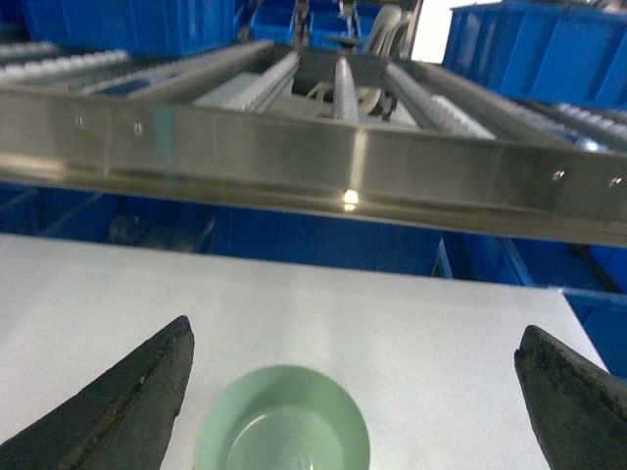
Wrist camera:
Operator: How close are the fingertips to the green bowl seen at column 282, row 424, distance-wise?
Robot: 10.2 inches.
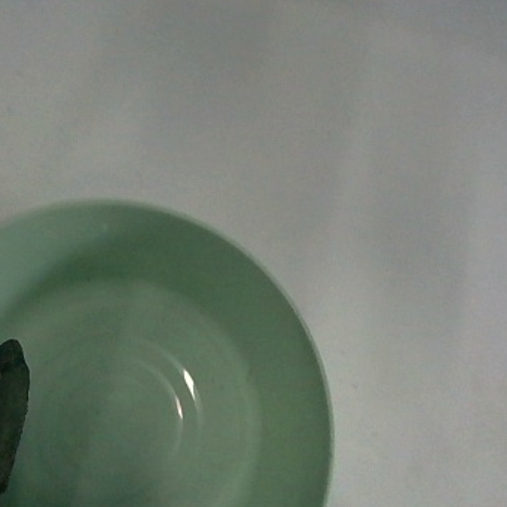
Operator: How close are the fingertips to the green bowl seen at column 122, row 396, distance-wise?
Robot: 4.0 inches.
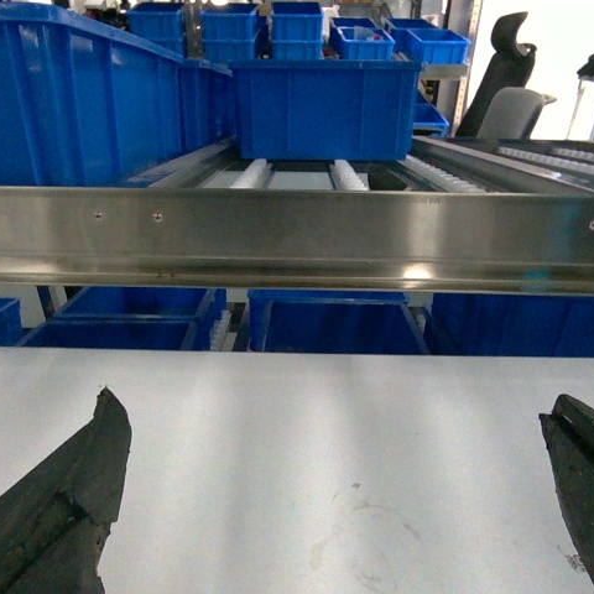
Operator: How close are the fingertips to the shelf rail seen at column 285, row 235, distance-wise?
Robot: 15.6 inches.
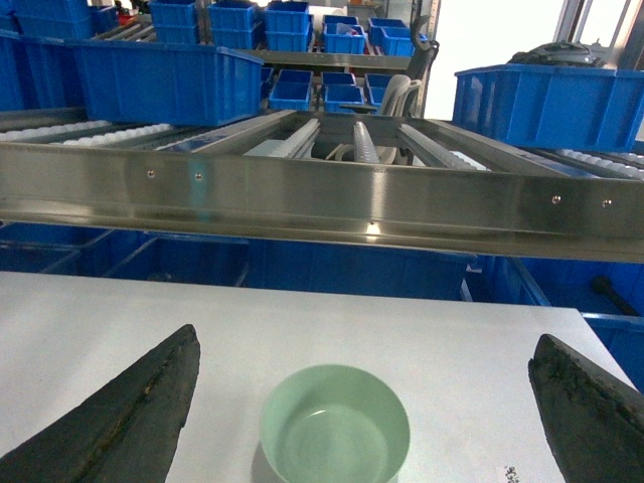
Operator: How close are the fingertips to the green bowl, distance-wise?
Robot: 12.0 inches.
